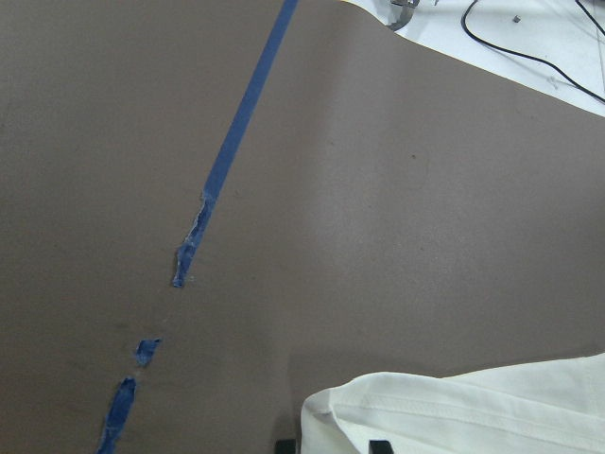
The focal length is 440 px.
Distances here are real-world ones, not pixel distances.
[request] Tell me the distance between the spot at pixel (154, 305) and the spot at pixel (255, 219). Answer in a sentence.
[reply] The real-world distance between the spot at pixel (154, 305) and the spot at pixel (255, 219) is approximately 7.4 centimeters.
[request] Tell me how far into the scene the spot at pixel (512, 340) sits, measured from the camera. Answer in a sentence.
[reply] Seen from the camera, the spot at pixel (512, 340) lies at a depth of 26.6 centimeters.
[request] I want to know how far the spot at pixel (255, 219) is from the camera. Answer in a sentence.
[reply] Measured from the camera, the spot at pixel (255, 219) is 26.1 centimeters away.
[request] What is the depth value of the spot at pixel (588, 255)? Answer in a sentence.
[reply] Seen from the camera, the spot at pixel (588, 255) lies at a depth of 30.9 centimeters.
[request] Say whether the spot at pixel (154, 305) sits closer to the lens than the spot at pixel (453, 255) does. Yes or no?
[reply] yes
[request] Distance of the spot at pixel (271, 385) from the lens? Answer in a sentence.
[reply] The spot at pixel (271, 385) is at a depth of 22.3 centimeters.
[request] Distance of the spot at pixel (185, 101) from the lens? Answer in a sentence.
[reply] The range from the camera to the spot at pixel (185, 101) is 28.6 centimeters.
